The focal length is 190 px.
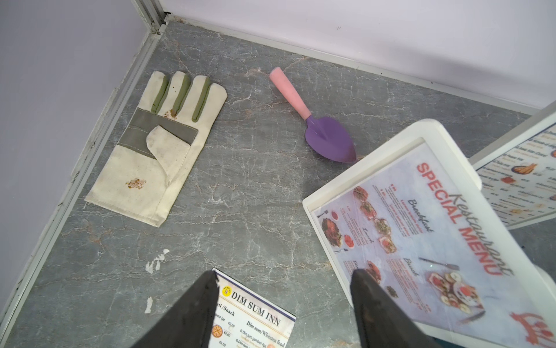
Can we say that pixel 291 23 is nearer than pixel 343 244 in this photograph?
No

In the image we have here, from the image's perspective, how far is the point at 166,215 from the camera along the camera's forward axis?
0.310 meters

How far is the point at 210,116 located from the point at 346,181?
25.9 cm

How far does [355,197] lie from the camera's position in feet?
0.776

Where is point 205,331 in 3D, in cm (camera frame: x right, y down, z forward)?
(-3.2, 6.4, 8.3)

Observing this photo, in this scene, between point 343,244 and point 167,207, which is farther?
point 167,207

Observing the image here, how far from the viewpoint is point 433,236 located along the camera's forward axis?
0.173 m

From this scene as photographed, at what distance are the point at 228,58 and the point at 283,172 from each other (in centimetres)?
25.5

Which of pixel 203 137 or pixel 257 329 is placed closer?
pixel 257 329

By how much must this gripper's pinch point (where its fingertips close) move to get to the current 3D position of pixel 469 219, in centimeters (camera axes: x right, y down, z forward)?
(14.5, -1.5, 5.5)

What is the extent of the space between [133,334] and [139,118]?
311 mm

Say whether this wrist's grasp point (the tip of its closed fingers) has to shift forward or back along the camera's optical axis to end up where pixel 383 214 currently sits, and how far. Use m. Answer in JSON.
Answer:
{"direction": "forward", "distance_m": 0.114}

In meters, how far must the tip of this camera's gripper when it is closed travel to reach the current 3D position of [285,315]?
0.240

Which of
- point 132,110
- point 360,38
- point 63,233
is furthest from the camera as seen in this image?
point 360,38

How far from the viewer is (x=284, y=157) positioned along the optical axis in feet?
1.151

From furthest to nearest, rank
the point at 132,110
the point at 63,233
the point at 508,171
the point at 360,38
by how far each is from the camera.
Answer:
the point at 360,38 → the point at 132,110 → the point at 63,233 → the point at 508,171

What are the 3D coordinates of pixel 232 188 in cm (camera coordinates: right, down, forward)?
(-8.1, 2.8, 33.1)

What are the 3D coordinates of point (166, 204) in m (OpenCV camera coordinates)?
(-0.182, 0.050, 0.312)

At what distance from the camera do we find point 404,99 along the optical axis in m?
0.402

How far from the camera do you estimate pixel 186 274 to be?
0.957 feet

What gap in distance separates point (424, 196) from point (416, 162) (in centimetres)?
2.9

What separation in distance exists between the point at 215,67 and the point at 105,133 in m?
0.228

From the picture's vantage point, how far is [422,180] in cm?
17.0

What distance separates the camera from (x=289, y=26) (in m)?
0.413

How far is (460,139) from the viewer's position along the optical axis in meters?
0.385

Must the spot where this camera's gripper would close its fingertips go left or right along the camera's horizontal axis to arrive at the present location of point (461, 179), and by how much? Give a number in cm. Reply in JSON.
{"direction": "right", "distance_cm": 13.7}

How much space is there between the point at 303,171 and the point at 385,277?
18.4 centimetres
